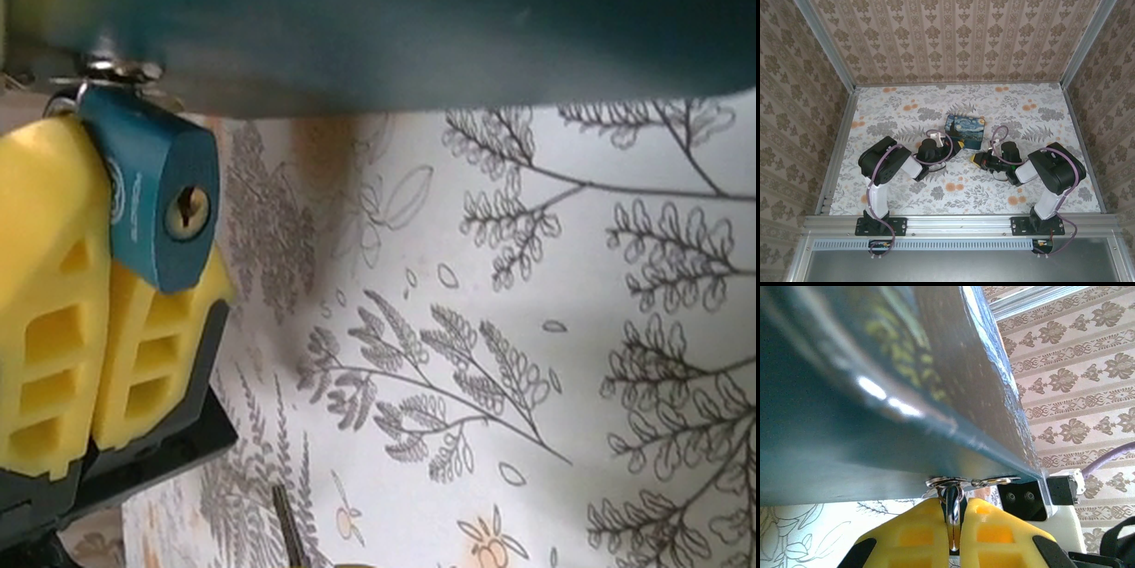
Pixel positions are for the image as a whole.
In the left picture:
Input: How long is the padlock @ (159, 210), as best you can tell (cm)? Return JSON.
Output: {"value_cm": 3.0}
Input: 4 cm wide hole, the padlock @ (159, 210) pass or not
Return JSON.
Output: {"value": true}
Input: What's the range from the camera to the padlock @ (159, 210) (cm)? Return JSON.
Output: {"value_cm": 10.1}
